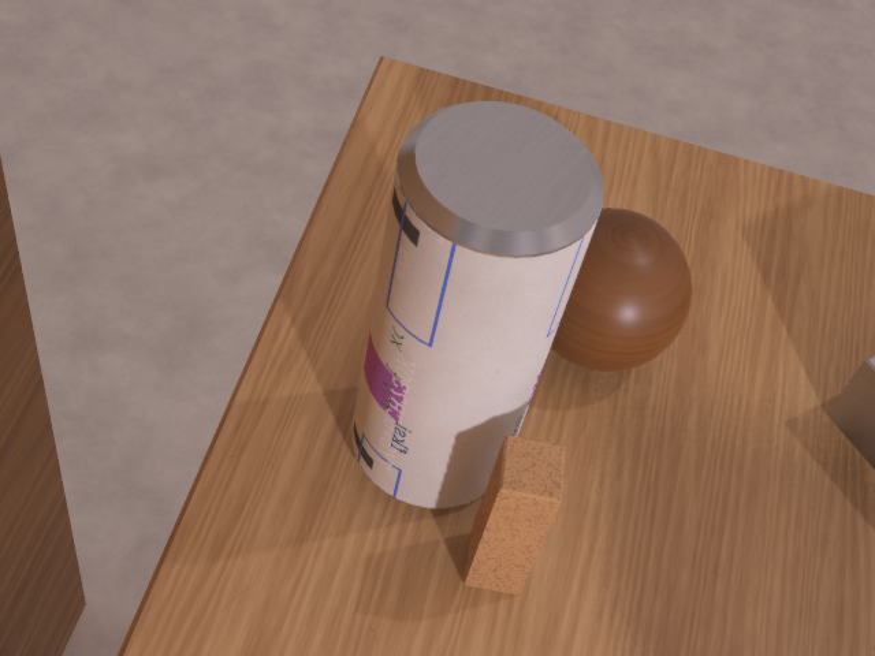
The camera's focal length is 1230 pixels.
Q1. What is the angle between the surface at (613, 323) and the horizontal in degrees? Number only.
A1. 63

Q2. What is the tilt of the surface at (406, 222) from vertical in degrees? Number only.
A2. 0

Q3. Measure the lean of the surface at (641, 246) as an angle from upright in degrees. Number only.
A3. 80

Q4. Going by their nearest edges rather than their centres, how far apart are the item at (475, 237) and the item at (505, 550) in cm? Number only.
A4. 0.8

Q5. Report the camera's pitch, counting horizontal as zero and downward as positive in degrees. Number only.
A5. 52

